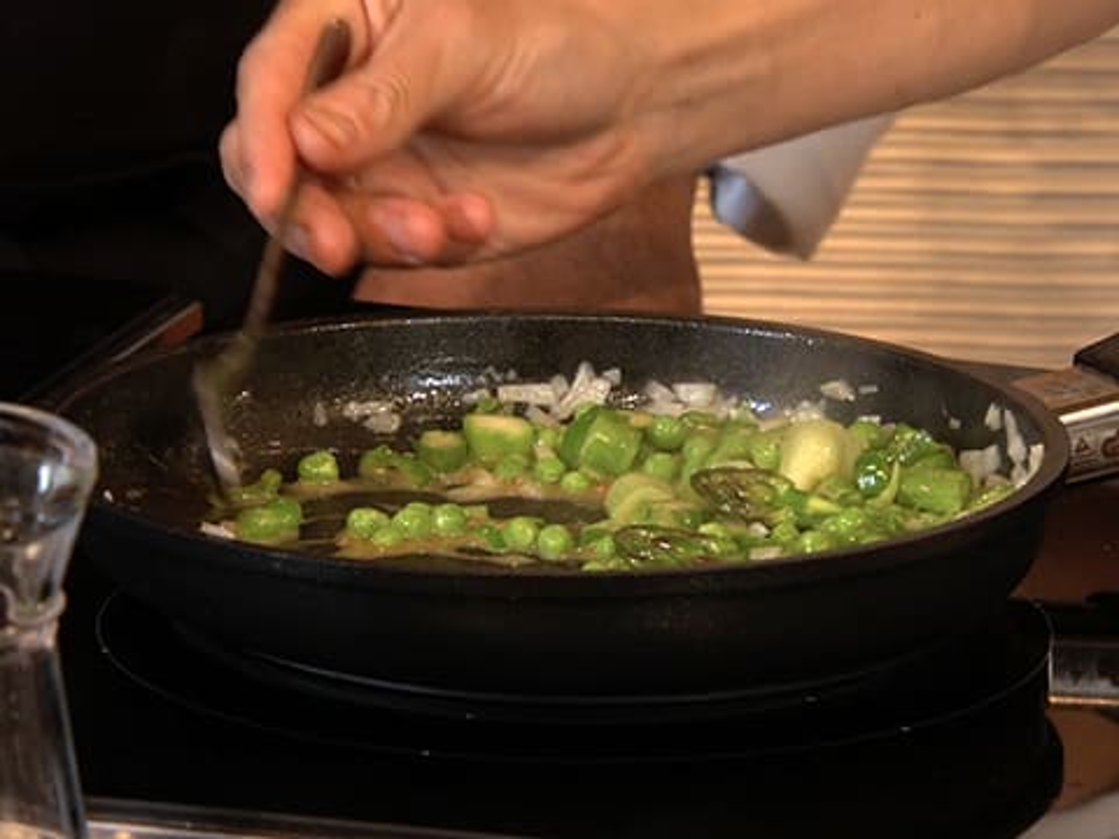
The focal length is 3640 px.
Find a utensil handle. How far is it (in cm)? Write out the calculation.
Position in the image: (276, 243)
Edges: (250, 336), (339, 19)
Size in the image = sqrt((339 - 250)^2 + (336 - 19)^2) = 329 px
Actual size ≈ 10.7 cm
Depth = focal length * actual size / size in the image = 3640 * 10.7 / 329 = 118.4 cm
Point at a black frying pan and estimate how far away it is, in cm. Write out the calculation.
Position in the image: (551, 609)
Edges: (96, 504), (1033, 539)
Size in the image = sqrt((1033 - 96)^2 + (539 - 504)^2) = 938 px
Actual size ≈ 24.9 cm
Depth = focal length * actual size / size in the image = 3640 * 24.9 / 938 = 96.6 cm
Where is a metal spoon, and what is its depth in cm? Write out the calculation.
Position in the image: (262, 299)
Edges: (224, 490), (341, 24)
Size in the image = sqrt((341 - 224)^2 + (490 - 24)^2) = 480 px
Actual size ≈ 15.1 cm
Depth = focal length * actual size / size in the image = 3640 * 15.1 / 480 = 114.5 cm
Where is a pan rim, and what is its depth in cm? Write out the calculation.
Position in the image: (628, 579)
Edges: (61, 404), (1061, 467)
Size in the image = sqrt((1061 - 61)^2 + (467 - 404)^2) = 1002 px
Actual size ≈ 26.1 cm
Depth = focal length * actual size / size in the image = 3640 * 26.1 / 1002 = 94.8 cm
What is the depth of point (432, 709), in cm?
98.3
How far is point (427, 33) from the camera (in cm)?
119.1
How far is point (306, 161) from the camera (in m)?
1.140
